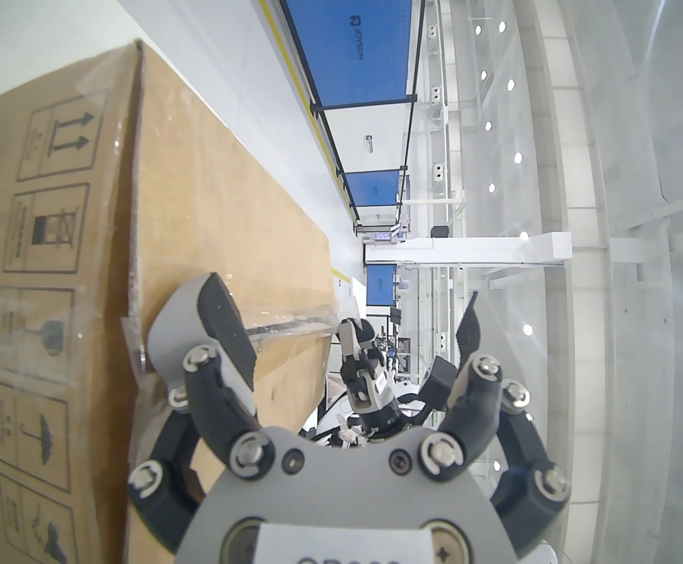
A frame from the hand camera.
deeper object, the surface at <184, 351> vs the surface at <372, 96>: surface at <372, 96>
more distant of the surface at <407, 310> / the surface at <573, 281>: surface at <407, 310>
range to the surface at <547, 112> (metres): 4.36
depth reading for the surface at <576, 101> (metres): 3.95
the surface at <334, 94> camera depth (metres): 2.56
